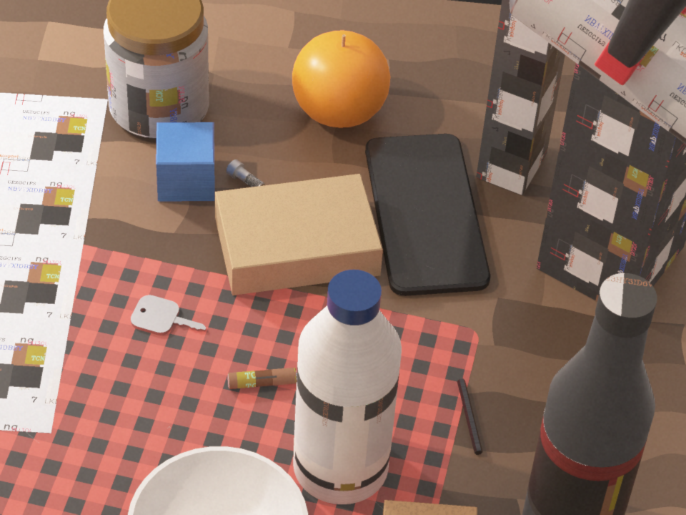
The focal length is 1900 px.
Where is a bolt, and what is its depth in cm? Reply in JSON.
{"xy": [242, 174], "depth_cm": 133.6}
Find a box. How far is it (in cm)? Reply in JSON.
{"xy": [296, 233], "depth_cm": 127.7}
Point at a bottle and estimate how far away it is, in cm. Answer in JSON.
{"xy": [598, 411], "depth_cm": 103.5}
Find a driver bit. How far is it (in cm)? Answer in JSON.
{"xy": [469, 416], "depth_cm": 121.6}
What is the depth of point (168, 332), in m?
1.254
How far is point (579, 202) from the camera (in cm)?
123.4
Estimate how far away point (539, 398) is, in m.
1.233
